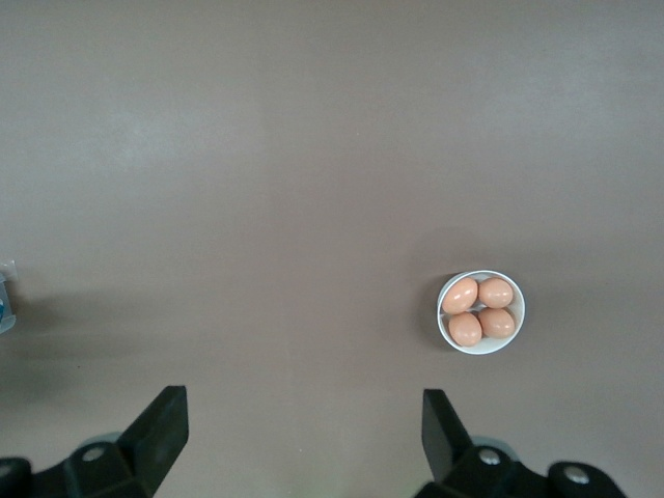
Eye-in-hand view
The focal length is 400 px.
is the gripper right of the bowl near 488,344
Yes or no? No
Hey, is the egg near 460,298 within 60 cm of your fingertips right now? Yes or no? Yes
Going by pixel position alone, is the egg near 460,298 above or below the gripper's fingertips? Above
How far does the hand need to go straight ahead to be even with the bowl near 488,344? 372 mm
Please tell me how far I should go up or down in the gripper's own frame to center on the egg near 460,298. Down 48 mm
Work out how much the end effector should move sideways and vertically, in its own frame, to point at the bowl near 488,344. Right 225 mm, down 114 mm
